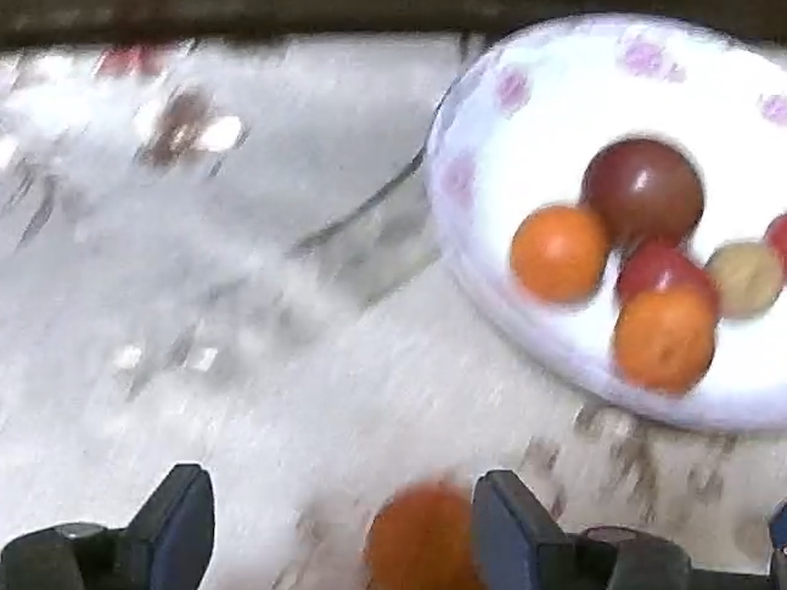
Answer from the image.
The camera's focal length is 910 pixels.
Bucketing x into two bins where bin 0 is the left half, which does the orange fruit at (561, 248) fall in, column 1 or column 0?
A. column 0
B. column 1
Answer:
B
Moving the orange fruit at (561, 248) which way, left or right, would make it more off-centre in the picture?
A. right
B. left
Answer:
A
